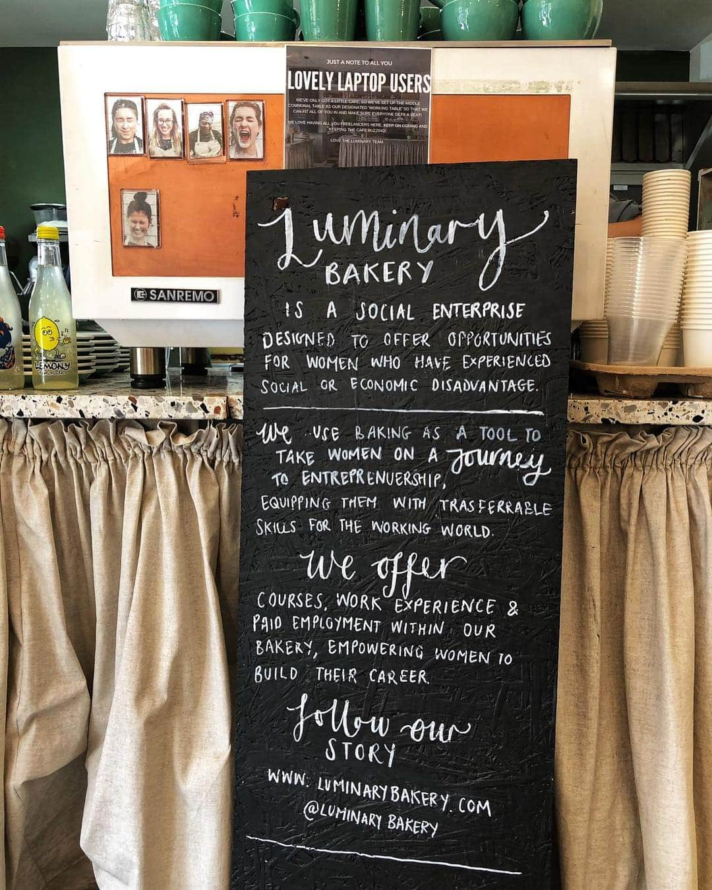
**Give me the width of the printed poster, please. Answer in feet.**
0.7

**Not the length, the width: how wide is the lemonade bottle seen at (x=53, y=320) (feet)?**
0.2

**i need the depth for the green ceramic cup seen at (x=265, y=27)
Answer in feet.**
4.2

**Depth to the printed poster, please. Answer in feet.**
4.1

**How long is the lemonade bottle seen at (x=53, y=320), as best you can tell (feet)?**
0.8

**So how long's the green ceramic cup seen at (x=265, y=27) (feet)?**
0.3

**0.3 feet of clearance, enough for the framed photo of person seen at (x=246, y=129)? True or false?**
True.

**Counting whichever dimension is longest, which is bigger, the framed photo of person seen at (x=246, y=129) or the orange noticeboard seen at (x=225, y=182)?**
orange noticeboard

